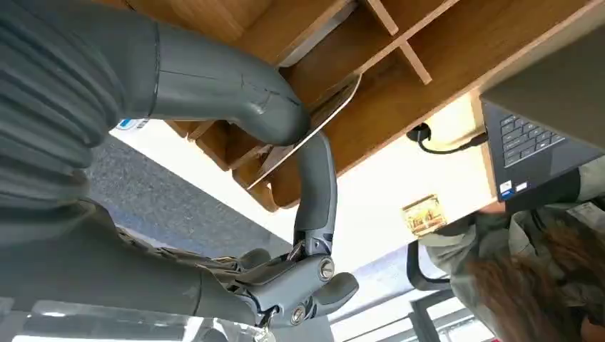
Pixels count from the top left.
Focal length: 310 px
Under 60 centimeters from the camera, the surface at (409, 201)?
a: Yes
b: No
a
Give the depth of the surface at (476, 110) relative to the camera.
a: 62 centimeters
b: 32 centimeters
b
In this picture, how far from the camera is the surface at (548, 89)?
a: 24 centimeters
b: 38 centimeters
a
